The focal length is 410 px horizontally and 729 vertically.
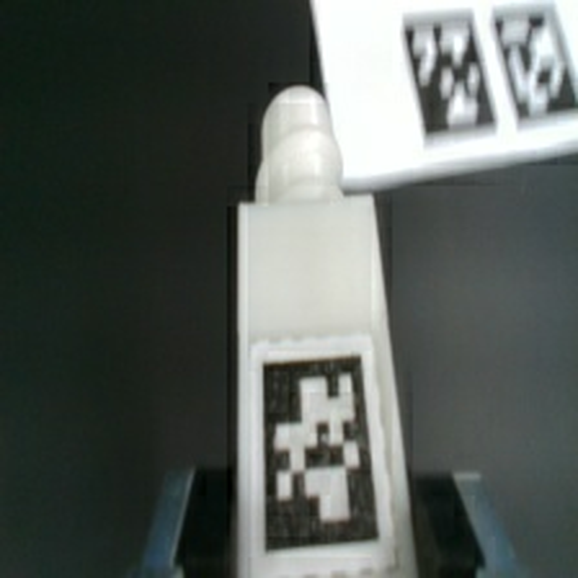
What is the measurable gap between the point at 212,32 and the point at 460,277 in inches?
6.63

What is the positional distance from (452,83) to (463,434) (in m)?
0.13

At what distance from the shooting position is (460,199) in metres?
0.25

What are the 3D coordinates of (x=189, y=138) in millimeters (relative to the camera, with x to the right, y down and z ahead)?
(-58, -47, 230)

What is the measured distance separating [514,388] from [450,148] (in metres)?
0.09

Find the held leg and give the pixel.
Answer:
[308,272]

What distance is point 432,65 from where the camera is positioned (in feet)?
0.88

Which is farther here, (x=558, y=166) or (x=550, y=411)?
(x=558, y=166)

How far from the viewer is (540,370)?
0.765 feet

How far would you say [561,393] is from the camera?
0.23 meters

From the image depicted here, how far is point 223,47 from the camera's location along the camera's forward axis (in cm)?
24.7

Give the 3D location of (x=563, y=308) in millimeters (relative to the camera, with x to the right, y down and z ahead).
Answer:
(163, 8, 247)

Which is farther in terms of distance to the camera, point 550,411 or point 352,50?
point 352,50

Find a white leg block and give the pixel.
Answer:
(316,310)

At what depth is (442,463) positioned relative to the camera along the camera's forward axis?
0.21 meters

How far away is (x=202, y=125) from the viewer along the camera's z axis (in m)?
0.23

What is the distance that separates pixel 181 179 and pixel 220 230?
28 mm

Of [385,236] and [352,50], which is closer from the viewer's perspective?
[385,236]

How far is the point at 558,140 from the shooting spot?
27.0 cm
